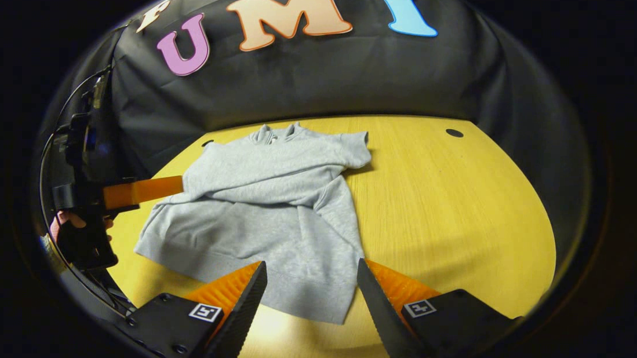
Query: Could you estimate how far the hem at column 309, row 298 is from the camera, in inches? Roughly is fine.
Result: 6 inches
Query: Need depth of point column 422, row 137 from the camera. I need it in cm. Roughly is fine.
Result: 40 centimetres
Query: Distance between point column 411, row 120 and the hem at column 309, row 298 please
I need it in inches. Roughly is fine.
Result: 23 inches
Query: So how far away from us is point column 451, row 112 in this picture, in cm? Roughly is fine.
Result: 51 centimetres
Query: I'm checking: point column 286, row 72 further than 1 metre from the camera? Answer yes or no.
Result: no
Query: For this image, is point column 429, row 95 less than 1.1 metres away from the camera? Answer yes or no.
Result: yes
